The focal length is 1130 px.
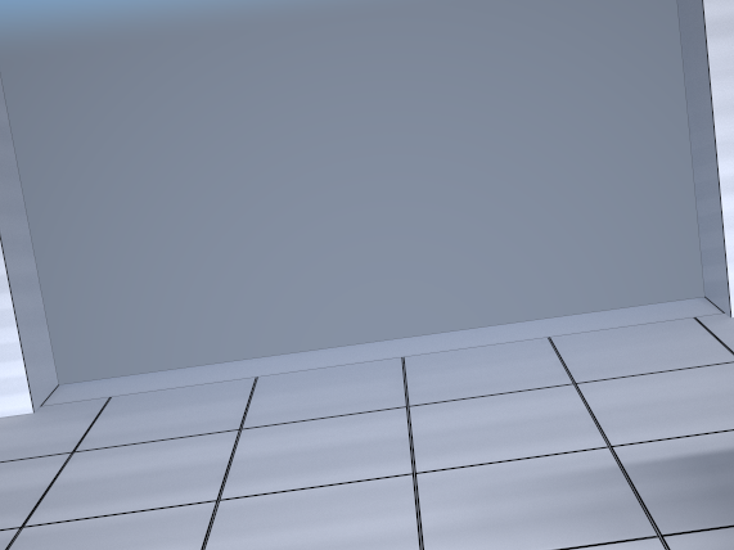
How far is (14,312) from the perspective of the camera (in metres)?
4.56

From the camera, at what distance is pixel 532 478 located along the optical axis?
3.34m

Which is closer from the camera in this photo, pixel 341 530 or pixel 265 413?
pixel 341 530

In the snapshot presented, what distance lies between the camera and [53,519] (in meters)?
3.57

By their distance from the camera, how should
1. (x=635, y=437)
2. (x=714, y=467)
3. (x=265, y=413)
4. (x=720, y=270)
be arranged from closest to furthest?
(x=714, y=467)
(x=635, y=437)
(x=265, y=413)
(x=720, y=270)

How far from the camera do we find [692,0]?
4.41 metres

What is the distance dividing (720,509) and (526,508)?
1.69 feet

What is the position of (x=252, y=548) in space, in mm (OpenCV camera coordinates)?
(-312, 744, 3172)

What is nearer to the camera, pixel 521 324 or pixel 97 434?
pixel 97 434

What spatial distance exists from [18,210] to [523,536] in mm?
2716

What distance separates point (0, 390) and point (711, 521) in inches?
114

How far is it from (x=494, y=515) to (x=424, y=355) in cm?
155

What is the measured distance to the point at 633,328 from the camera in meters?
4.61

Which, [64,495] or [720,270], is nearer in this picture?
[64,495]

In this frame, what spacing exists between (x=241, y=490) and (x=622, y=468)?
45.9 inches

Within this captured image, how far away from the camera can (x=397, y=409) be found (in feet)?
13.4

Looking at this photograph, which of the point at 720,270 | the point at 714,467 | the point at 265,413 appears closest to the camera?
the point at 714,467

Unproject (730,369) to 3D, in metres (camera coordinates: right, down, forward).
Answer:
(1.28, 0.33, 3.99)

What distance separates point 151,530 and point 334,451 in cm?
67

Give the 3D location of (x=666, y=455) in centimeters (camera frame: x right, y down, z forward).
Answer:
(88, 53, 336)

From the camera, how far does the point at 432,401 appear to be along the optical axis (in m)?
4.11

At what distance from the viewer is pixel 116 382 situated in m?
4.92

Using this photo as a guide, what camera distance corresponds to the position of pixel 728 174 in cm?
443
